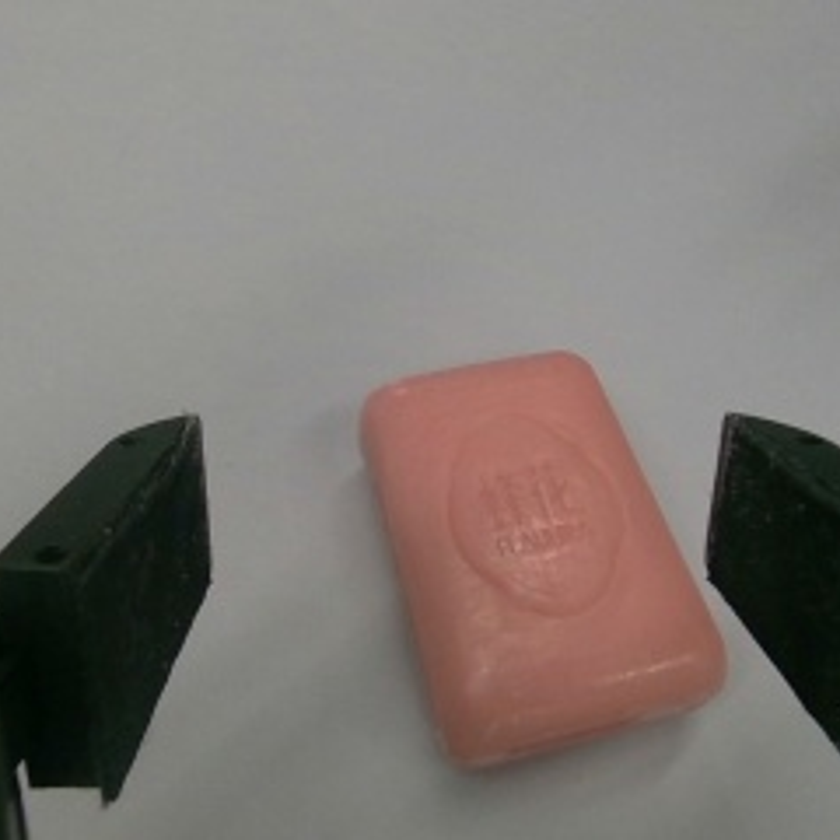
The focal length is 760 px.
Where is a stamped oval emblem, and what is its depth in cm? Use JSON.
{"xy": [533, 512], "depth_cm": 14.4}
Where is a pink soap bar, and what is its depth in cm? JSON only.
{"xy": [565, 631], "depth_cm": 13.2}
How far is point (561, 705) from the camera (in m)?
0.13
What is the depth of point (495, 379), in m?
0.16
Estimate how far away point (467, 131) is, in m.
0.25
